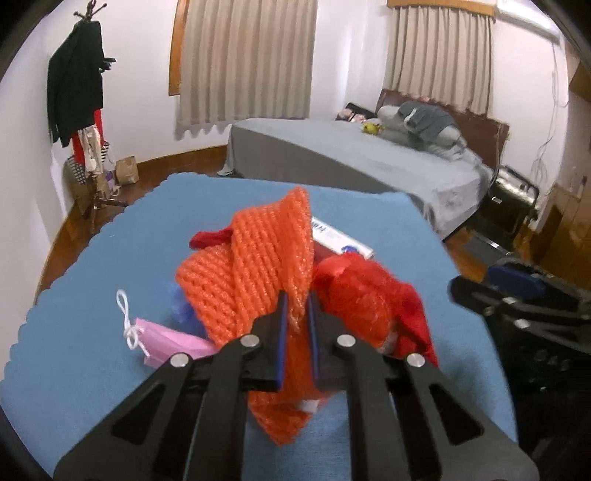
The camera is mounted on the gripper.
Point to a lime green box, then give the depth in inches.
not visible
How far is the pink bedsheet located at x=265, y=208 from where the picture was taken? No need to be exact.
not in the image
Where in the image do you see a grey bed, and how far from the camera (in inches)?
x=351, y=155, 37 inches
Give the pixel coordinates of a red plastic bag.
x=366, y=296
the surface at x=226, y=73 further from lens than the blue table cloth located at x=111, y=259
yes
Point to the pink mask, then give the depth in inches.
x=166, y=340, 4 inches
